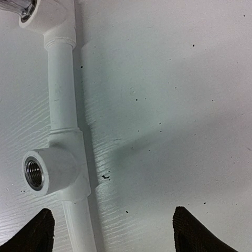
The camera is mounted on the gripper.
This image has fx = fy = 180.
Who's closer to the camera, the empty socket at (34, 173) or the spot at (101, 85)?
It's the empty socket at (34, 173).
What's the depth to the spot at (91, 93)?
I'd estimate 17.9 centimeters.
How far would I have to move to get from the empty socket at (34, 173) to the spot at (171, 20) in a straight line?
Somewhere around 20.4 centimeters.
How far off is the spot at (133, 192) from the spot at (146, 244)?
Best guess: 6.8 centimeters.
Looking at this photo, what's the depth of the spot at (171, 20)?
Roughly 17.5 centimeters.
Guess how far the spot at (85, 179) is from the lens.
15.7 centimeters from the camera.
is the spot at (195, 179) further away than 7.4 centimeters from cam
yes
